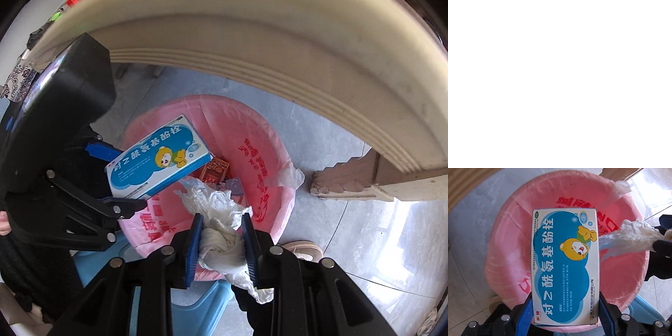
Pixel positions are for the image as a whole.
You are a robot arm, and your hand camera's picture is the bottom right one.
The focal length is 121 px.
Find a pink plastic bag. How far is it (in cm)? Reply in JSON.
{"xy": [511, 248], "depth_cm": 20.4}
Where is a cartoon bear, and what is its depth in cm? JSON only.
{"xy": [571, 249], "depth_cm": 10.1}
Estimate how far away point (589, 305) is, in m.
0.10
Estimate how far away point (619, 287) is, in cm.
22.3
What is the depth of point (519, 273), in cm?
21.7
